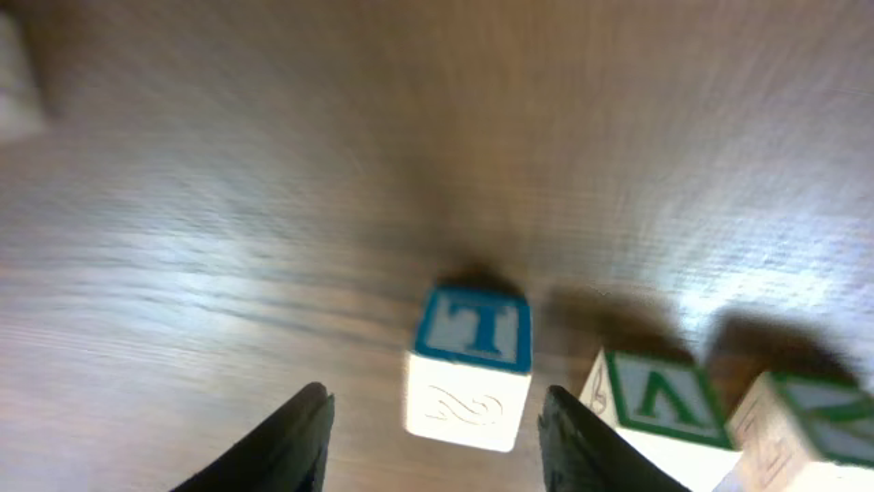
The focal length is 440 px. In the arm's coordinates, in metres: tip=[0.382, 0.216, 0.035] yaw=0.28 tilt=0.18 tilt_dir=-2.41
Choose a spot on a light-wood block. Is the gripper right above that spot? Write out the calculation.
Light-wood block: pixel (469, 357)
Where the gripper would land: (443, 357)
Gap right in the image ≈ 0.006 m
Gap up in the image ≈ 0.000 m
Image right, in the arm's axes = (cos(yaw), sin(yaw)) = (cos(0.28), sin(0.28)) = (0.961, 0.276)
Image up, in the arm's axes = (-sin(yaw), cos(yaw)) = (-0.276, 0.961)
Move = gap right × image right + gap up × image up = 0.006 × (0.961, 0.276) + 0.000 × (-0.276, 0.961) = (0.006, 0.002) m
Target = tip + move = (0.382, 0.216) + (0.006, 0.002) = (0.388, 0.218) m
Distance to move = √(0.006² + 0.002²) = 0.006 m
Lined up (within 0.02 m)? 0.006 < 0.02, so yes
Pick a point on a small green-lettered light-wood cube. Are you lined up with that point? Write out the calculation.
Small green-lettered light-wood cube: pixel (647, 395)
Where the gripper would land: (443, 357)
Gap right in the image ≈ 0.054 m
Gap up in the image ≈ -0.018 m
Image right, in the arm's axes = (cos(yaw), sin(yaw)) = (cos(0.28), sin(0.28)) = (0.961, 0.276)
Image up, in the arm's axes = (-sin(yaw), cos(yaw)) = (-0.276, 0.961)
Move = gap right × image right + gap up × image up = 0.054 × (0.961, 0.276) + (-0.018) × (-0.276, 0.961) = (0.057, -0.002) m
Target = tip + move = (0.382, 0.216) + (0.057, -0.002) = (0.439, 0.214) m
Distance to move = √(0.057² + (-0.002)²) = 0.057 m
Lined up (within 0.02 m)? 0.057 ≥ 0.02, so no
